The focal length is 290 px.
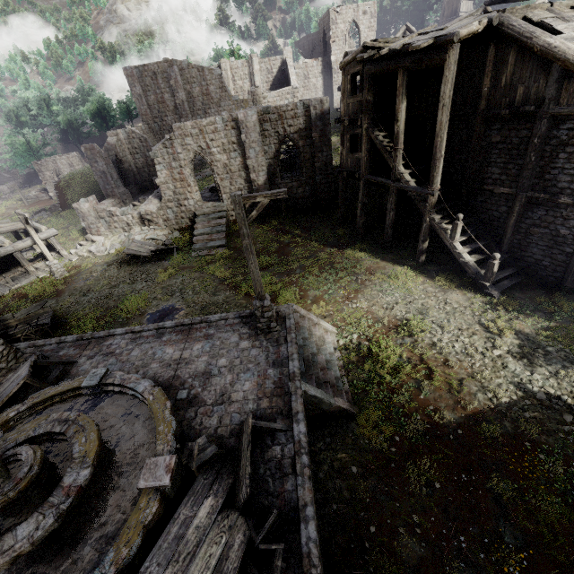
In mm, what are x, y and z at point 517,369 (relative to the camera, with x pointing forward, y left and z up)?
(9273, -7433, -2652)

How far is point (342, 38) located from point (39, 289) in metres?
43.4

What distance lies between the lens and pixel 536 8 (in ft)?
35.9

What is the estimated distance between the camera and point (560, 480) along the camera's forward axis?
6.70m

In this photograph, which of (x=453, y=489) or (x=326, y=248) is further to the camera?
(x=326, y=248)

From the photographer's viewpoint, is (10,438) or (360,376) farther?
(360,376)

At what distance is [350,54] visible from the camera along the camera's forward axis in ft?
48.4

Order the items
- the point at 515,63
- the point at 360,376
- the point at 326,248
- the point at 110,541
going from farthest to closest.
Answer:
the point at 326,248 → the point at 515,63 → the point at 360,376 → the point at 110,541

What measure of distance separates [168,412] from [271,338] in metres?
3.89

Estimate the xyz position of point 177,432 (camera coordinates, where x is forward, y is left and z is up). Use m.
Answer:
(6.89, 2.64, -3.50)

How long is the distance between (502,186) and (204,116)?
3619cm

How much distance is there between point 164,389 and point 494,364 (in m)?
10.7

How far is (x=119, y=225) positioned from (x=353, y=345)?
72.8 feet

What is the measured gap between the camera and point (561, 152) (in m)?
10.3

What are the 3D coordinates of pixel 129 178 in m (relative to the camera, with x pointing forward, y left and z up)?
(29.86, 16.38, 11.24)

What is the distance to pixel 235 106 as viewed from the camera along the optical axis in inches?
1436

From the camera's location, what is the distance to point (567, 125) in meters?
9.99

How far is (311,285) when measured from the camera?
48.7 feet

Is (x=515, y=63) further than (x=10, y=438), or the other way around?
(x=515, y=63)

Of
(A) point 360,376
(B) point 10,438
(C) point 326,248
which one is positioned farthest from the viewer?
(C) point 326,248

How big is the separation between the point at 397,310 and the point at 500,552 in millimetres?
7879

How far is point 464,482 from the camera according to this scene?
6.98 m

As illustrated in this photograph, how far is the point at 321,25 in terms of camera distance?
39125mm
